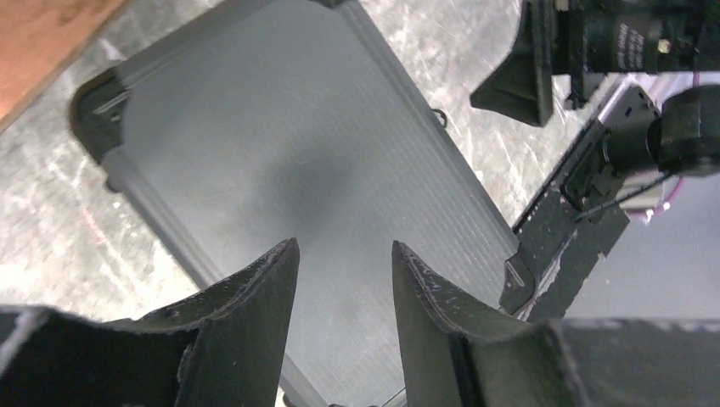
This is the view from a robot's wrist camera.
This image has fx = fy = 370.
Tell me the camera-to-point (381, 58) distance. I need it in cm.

28.7 cm.

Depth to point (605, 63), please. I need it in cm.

25.1 cm.

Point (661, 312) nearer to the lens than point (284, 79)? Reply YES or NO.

NO.

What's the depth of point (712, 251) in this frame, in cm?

52.7 cm.

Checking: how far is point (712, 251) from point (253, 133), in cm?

65.8 cm.

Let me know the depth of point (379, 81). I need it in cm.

28.5 cm.

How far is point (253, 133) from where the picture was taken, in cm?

25.5 cm.

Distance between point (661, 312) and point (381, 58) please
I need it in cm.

51.3 cm.

